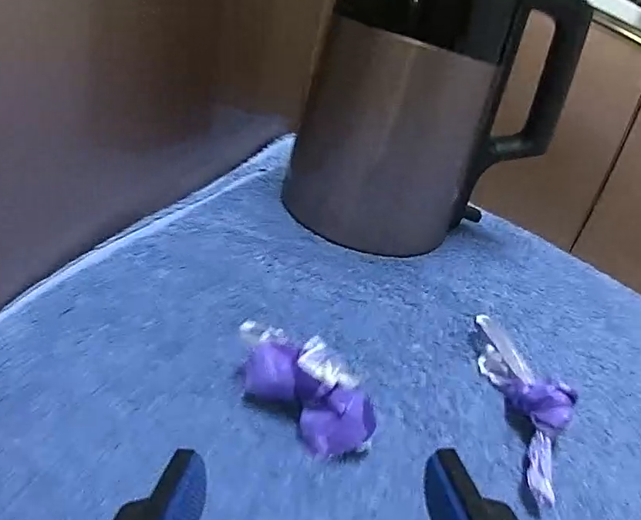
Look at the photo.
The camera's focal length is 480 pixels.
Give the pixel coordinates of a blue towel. (15, 432)
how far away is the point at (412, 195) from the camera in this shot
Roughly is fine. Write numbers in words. Thirty-four centimetres.
